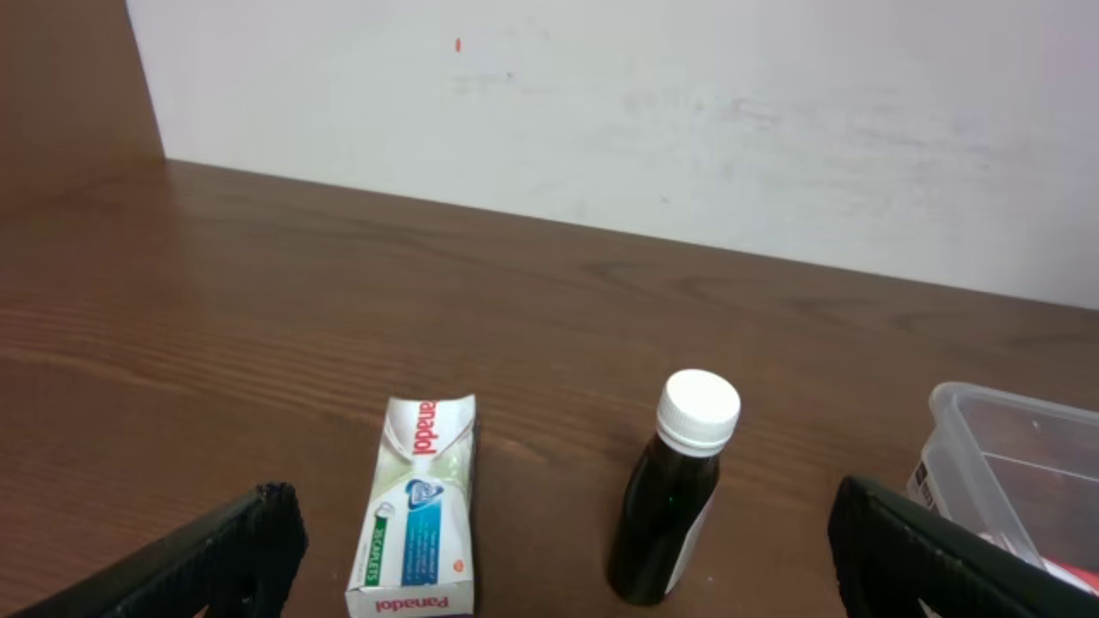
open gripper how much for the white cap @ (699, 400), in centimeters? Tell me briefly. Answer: The span of the white cap @ (699, 400) from edge to edge is 2.8 cm.
